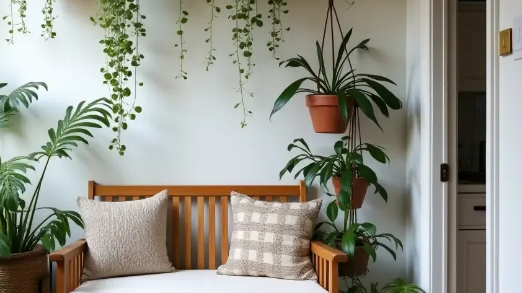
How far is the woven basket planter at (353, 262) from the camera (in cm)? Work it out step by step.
Edge pixels: (356, 246), (355, 277)
True size ≈ 14.7 cm
Size in pixels = sqrt((356 - 355)^2 + (277 - 246)^2) = 31 px
Focal length ≈ 620 px
Depth = focal length * true size / size in pixels = 620 * 14.7 / 31 = 294.0 cm
